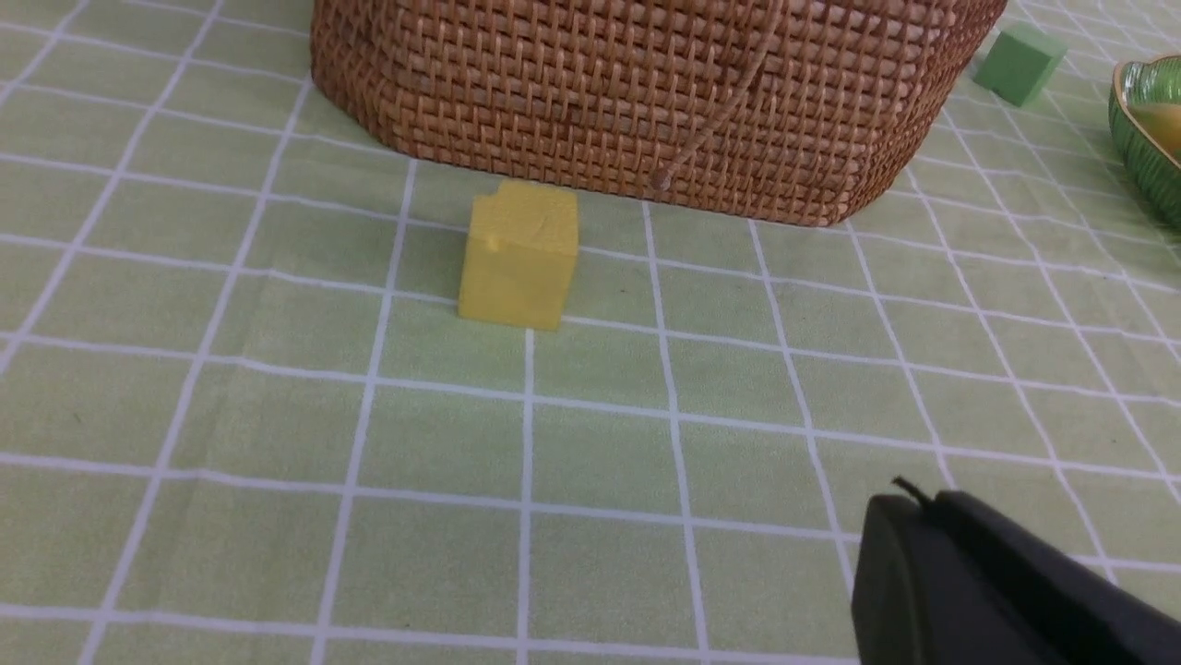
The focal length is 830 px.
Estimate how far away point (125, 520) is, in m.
0.201
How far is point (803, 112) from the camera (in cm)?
32.3
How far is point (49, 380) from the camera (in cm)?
22.2
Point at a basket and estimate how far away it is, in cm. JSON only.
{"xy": [647, 91], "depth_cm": 31.4}
